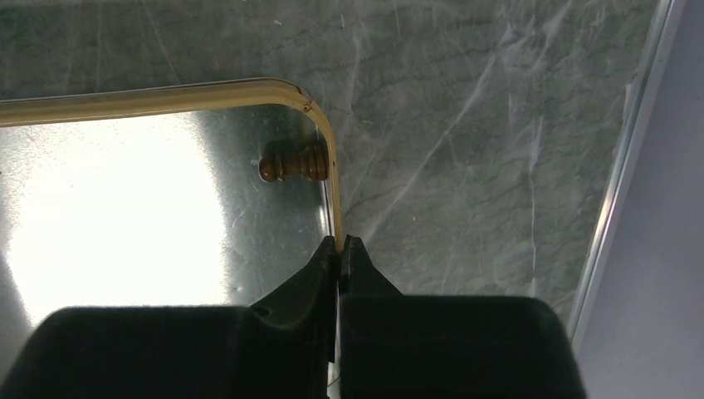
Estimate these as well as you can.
What distance is the point at (132,61) from the camera at (cm)?
14.2 cm
How much distance separates the camera from the point at (189,283) (cm)?
18.3 cm
How far is the point at (681,61) from where the picture was taken (cm)?
21.8 cm
